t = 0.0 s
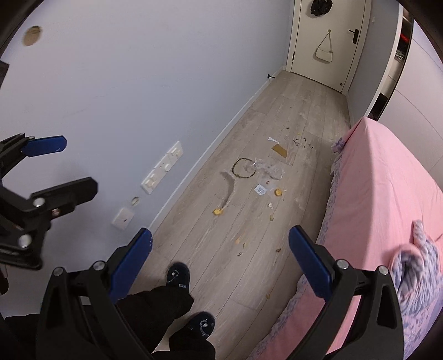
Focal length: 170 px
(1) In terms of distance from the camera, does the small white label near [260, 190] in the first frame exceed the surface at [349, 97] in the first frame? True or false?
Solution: False
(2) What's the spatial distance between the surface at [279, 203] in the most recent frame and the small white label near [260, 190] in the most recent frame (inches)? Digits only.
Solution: 5.1
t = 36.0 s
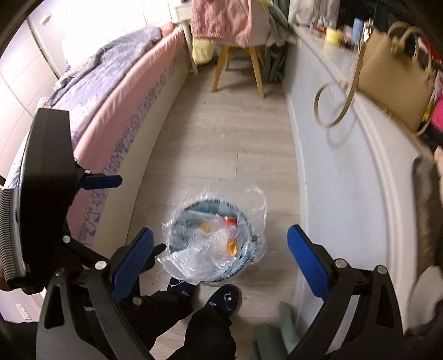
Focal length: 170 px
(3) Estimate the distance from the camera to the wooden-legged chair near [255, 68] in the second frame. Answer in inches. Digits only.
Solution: 36.1
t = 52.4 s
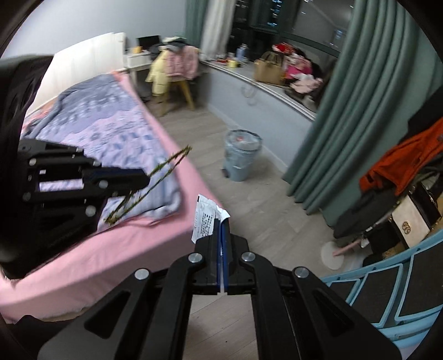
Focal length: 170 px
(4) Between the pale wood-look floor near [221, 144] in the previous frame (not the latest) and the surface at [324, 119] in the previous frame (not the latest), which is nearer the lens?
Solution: surface at [324, 119] in the previous frame (not the latest)
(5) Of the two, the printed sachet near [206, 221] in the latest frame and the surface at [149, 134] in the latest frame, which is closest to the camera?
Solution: printed sachet near [206, 221] in the latest frame
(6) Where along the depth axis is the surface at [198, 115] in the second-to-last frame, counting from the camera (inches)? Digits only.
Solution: 42.1
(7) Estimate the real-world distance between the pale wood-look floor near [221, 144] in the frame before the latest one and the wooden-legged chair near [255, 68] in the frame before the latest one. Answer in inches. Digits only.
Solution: 23.2
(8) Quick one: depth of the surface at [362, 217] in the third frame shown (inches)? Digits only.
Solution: 24.0
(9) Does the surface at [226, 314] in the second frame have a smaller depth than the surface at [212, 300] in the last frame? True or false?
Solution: True
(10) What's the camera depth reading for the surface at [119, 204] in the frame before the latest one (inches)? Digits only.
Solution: 27.7
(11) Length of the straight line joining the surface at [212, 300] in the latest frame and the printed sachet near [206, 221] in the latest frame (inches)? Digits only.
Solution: 33.3
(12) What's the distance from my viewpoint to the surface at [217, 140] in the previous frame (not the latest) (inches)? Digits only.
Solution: 37.8
